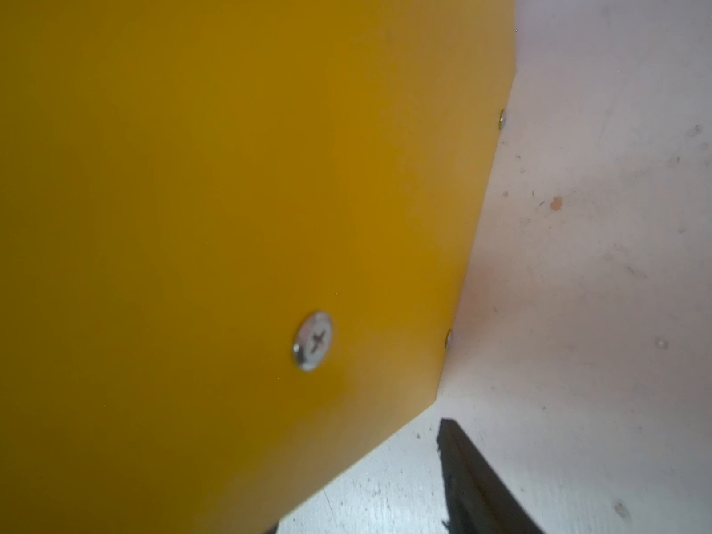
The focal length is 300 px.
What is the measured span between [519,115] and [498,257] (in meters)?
0.084

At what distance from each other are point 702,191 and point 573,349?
0.299ft

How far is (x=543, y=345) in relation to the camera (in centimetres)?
15.5

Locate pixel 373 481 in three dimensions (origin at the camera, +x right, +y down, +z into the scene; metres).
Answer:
(0.011, 0.123, 0.184)

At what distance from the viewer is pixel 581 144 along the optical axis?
16.4 cm

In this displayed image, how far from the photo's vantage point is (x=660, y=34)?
156 mm

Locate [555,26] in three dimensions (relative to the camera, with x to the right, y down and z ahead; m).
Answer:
(0.124, -0.139, 0.181)

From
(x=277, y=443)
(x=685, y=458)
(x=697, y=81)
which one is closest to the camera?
(x=277, y=443)

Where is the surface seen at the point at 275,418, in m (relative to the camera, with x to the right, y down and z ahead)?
(-0.019, 0.034, 0.072)

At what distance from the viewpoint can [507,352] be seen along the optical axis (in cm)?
16.3

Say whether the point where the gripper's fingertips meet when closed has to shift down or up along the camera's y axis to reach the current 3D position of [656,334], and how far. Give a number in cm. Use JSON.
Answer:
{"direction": "up", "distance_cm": 2.1}

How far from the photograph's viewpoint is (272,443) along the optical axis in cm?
7.2

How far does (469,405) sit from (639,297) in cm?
9.8

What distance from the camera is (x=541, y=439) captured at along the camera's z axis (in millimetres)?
148

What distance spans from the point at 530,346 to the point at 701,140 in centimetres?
12.4

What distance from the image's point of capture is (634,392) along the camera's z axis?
0.135m

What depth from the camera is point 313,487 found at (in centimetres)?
8.9

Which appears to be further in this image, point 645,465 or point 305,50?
point 645,465

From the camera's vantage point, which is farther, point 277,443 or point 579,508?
point 579,508

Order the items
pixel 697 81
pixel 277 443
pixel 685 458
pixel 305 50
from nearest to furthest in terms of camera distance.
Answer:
1. pixel 305 50
2. pixel 277 443
3. pixel 685 458
4. pixel 697 81

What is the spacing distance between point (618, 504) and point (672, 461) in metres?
0.029

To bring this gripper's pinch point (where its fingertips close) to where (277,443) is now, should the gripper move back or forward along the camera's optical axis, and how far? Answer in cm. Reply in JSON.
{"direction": "back", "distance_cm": 2.1}

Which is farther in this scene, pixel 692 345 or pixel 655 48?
pixel 655 48

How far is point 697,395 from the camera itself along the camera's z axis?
0.410 ft

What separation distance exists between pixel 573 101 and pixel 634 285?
0.335 ft

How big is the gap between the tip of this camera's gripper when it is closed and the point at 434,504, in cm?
10.9

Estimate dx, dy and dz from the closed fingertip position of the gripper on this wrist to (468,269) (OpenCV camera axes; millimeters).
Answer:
(65, -49, 85)
